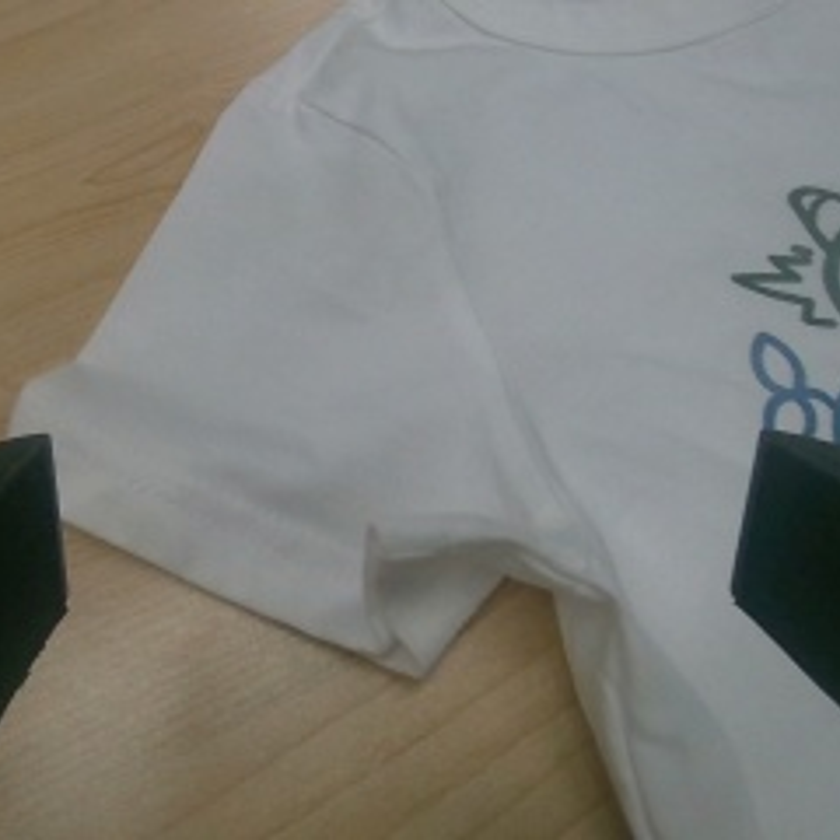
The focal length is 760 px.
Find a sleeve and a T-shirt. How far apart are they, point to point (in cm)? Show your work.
Sleeve: pixel (271, 414), depth: about 17.6 cm
T-shirt: pixel (575, 236), depth: about 19.9 cm
Gap in the image plane: about 9.2 cm
Depth gap = 19.9 - 17.6 = 2.3 cm
Distance = sqrt(gap in the image plane^2 + depth gap^2) = sqrt(9.2^2 + 2.3^2) = 9.5 cm
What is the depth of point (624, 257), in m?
0.196
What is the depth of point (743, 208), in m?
0.204
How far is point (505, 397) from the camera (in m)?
0.178
